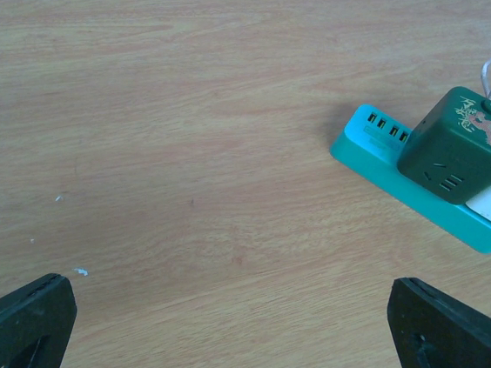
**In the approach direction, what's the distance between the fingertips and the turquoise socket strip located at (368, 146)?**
roughly 19.6 cm

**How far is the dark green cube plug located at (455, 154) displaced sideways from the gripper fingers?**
15.1 cm right

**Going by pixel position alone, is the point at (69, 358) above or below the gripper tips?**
below

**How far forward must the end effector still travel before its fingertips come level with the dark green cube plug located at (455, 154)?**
roughly 14.5 cm

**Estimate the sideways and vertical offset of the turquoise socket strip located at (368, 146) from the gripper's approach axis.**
11.2 cm right / 3.1 cm down

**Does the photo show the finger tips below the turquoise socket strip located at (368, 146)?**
yes

